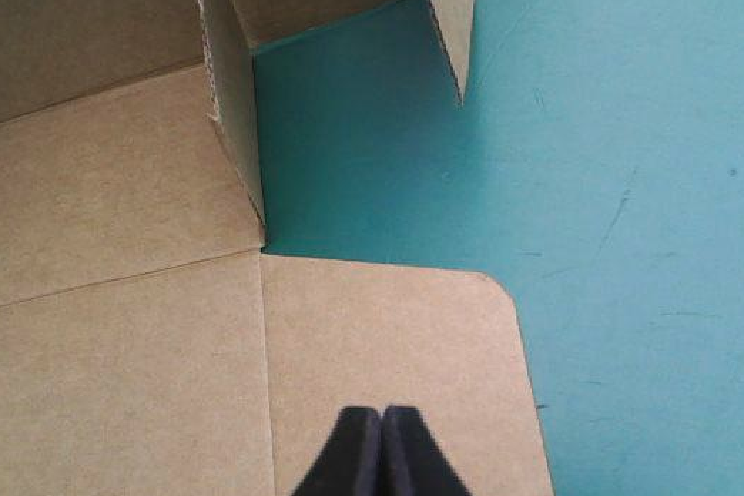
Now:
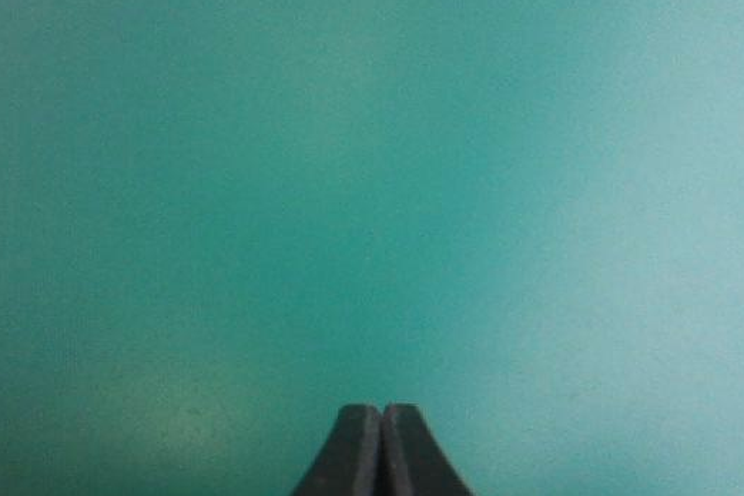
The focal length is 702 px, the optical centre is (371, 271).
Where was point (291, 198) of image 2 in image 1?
out of view
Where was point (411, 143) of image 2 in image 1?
out of view
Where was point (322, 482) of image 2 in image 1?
on the gripper
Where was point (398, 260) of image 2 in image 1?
out of view
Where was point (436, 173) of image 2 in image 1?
out of view
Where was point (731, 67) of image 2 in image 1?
out of view
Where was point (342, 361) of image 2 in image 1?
out of view
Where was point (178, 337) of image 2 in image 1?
out of view
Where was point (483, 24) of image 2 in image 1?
out of view
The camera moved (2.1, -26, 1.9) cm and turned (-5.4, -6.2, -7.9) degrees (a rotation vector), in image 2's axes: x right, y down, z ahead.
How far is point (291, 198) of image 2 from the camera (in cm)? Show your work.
Match in image 1: out of view, so can't triangulate
Depth ≈ 35.6 cm
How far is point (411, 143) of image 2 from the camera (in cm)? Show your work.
Match in image 1: out of view, so can't triangulate
Depth ≈ 34.3 cm
